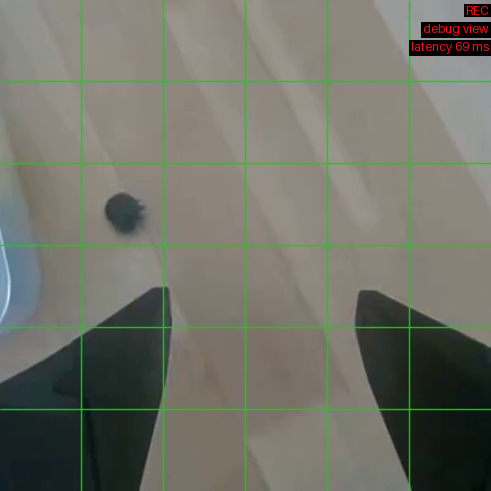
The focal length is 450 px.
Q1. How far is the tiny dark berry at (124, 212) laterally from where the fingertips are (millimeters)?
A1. 52 millimetres to the left

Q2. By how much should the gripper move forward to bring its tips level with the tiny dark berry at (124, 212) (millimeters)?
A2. approximately 81 millimetres

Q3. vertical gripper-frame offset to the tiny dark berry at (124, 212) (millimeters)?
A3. 4 millimetres up

